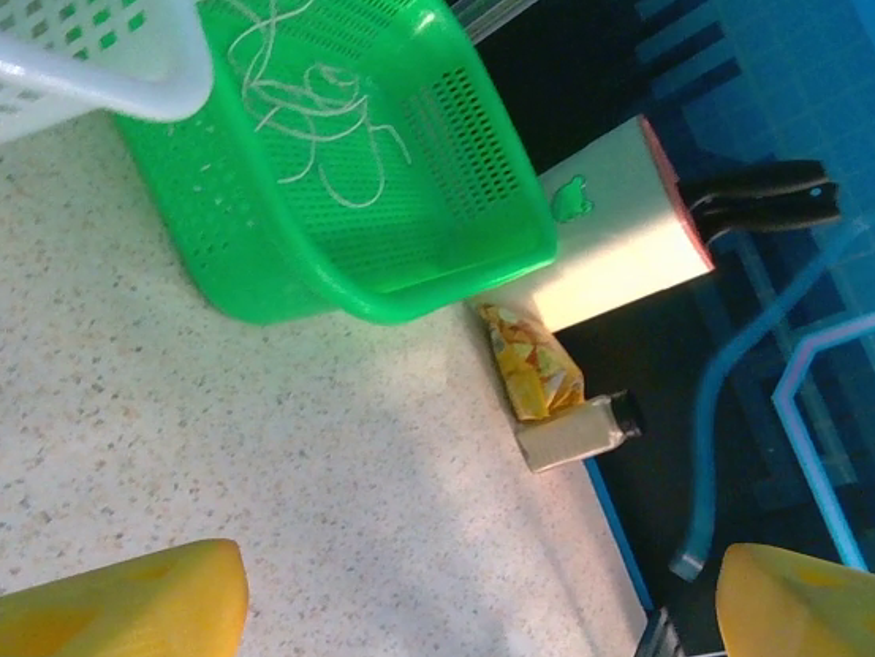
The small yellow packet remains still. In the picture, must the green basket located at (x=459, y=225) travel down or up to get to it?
down

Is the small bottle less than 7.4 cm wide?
Yes.

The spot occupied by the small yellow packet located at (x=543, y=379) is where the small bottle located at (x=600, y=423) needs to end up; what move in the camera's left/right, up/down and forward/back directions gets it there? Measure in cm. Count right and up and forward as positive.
(-4.7, 3.7, 1.5)

